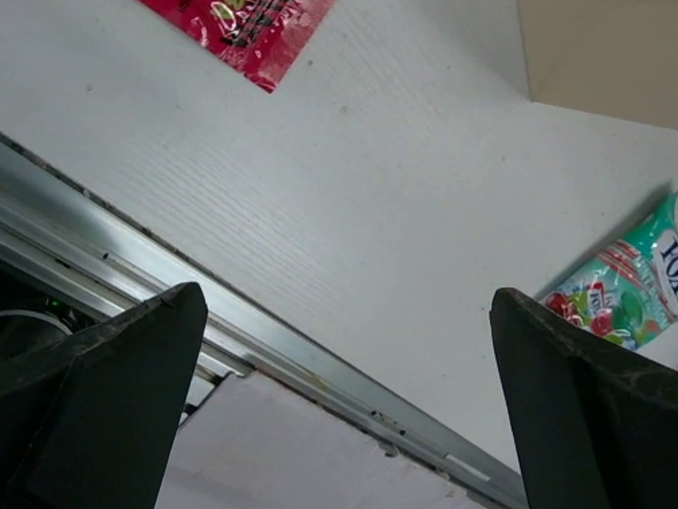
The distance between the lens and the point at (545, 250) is 0.42 m.
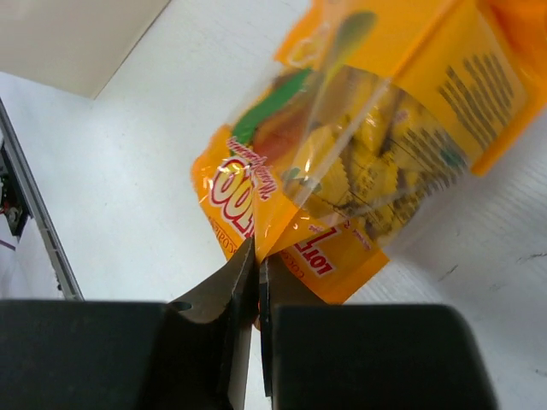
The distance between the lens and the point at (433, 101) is 0.12 m.
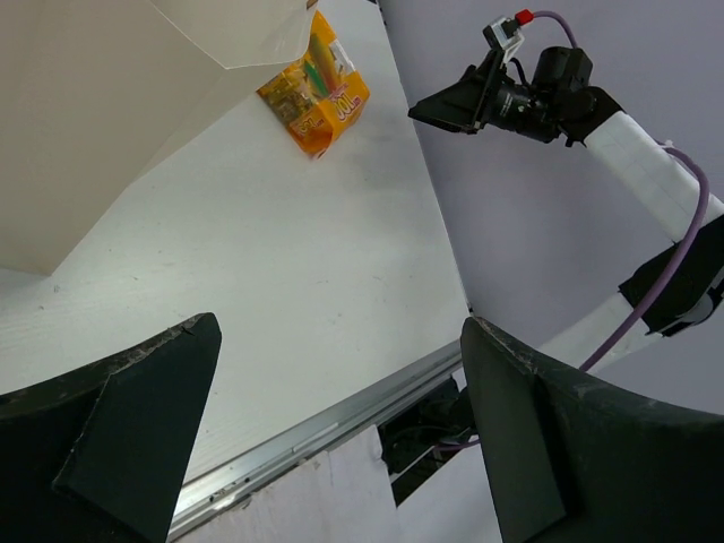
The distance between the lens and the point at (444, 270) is 0.81 m.
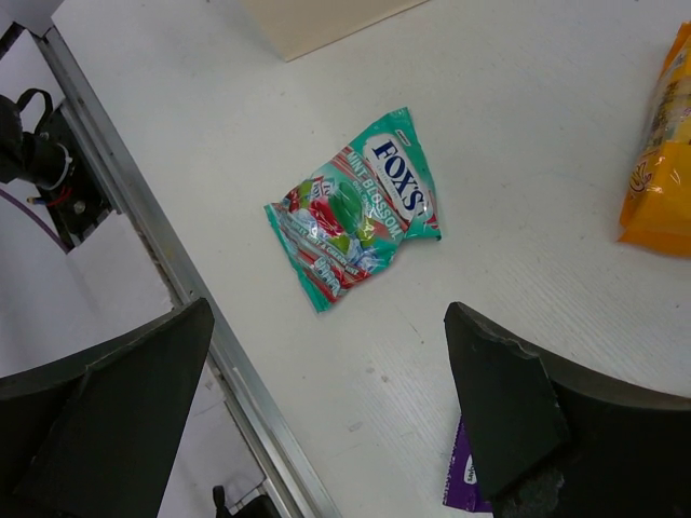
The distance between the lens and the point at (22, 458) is 0.06 m.
